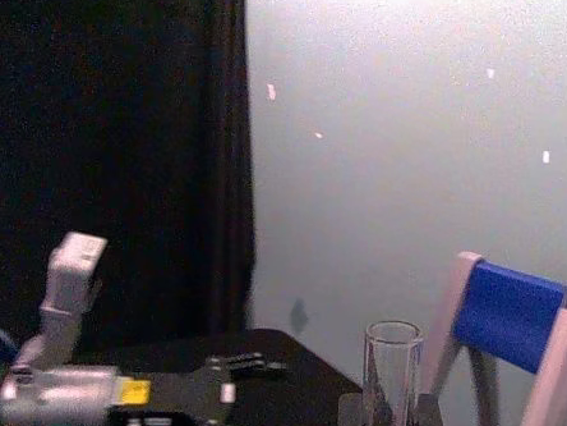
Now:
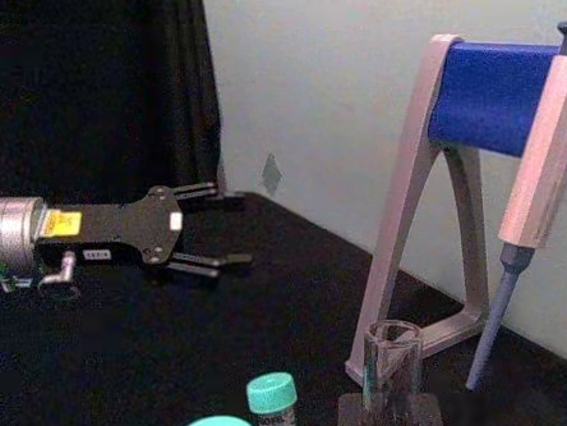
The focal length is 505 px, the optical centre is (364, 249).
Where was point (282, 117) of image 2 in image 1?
[315, 268]
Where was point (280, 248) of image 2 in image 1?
[305, 396]
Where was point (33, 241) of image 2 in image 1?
[108, 408]
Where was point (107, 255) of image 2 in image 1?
[167, 422]
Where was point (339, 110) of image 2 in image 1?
[368, 273]
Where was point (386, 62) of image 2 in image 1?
[414, 241]
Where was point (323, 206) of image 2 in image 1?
[347, 355]
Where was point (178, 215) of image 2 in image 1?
[230, 386]
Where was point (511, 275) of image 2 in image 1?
out of view
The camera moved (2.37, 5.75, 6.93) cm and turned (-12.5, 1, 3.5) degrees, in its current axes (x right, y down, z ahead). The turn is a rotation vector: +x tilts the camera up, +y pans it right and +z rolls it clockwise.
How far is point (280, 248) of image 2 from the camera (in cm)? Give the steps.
Same point in image 1: (305, 396)
Lens distortion: small
With the camera's turn undone = (305, 396) rotated by (12.5, -1, -3.5) degrees = (304, 286)
Shift in y = 286 − 248 = 38 px
Pixels from centre = 286 − 249 = 37 px
Depth = (focal length × move down − pixels from centre × move ahead) ÷ shift = (505 × 5.75 − 37 × 6.93) ÷ 38 = (2903.75 − 256.41) ÷ 38 = 2647.34 ÷ 38 = 69.7 cm
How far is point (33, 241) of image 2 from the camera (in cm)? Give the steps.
Same point in image 1: (108, 408)
Lens distortion: small
With the camera's turn undone = (108, 408) rotated by (12.5, -1, -3.5) degrees = (115, 309)
Shift in x = 115 − 33 = 82 px
Pixels from centre = 115 − 364 = -249 px
Depth = (focal length × move right − pixels from centre × move ahead) ÷ shift = (505 × 2.37 − (-249) × 6.93) ÷ 82 = (1196.85 − (-1725.57)) ÷ 82 = 2922.42 ÷ 82 = 35.6 cm
